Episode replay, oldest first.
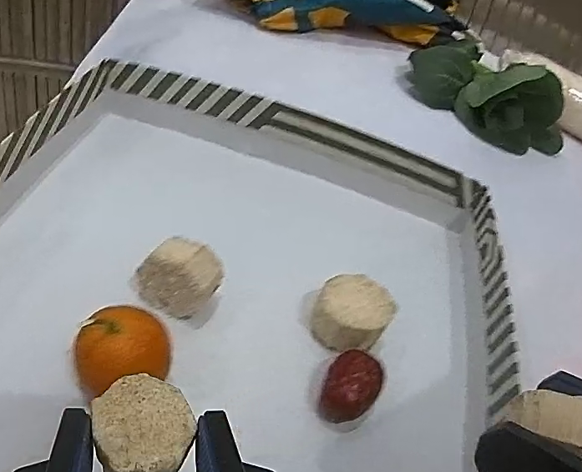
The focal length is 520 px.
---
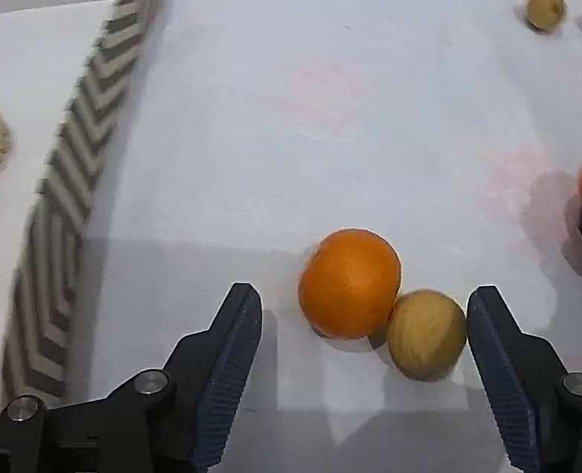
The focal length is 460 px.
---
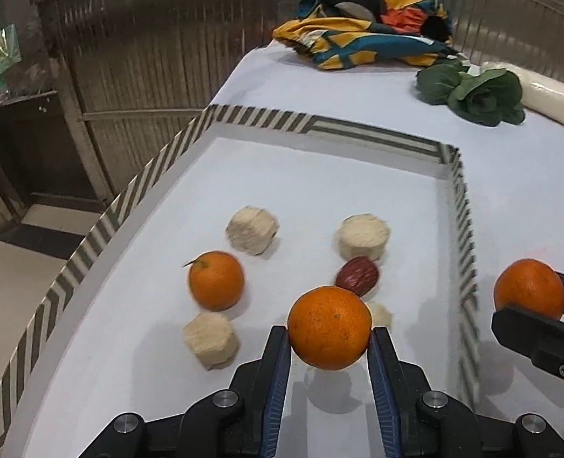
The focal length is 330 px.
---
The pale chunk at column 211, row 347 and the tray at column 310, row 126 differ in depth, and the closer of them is the pale chunk.
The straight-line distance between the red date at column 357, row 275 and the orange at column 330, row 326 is 7.8 cm.
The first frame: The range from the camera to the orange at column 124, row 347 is 14.4 cm.
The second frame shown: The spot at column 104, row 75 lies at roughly 15.1 cm from the camera.
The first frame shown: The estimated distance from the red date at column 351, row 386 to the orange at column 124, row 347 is 8.0 cm.
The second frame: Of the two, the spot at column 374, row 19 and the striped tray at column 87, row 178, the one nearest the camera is the striped tray at column 87, row 178.
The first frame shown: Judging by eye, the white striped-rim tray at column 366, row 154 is 27.7 cm from the camera.
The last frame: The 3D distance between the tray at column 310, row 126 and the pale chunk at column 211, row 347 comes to 20.0 cm.
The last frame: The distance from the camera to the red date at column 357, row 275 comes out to 17.9 cm.
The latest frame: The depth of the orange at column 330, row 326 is 10.6 cm.
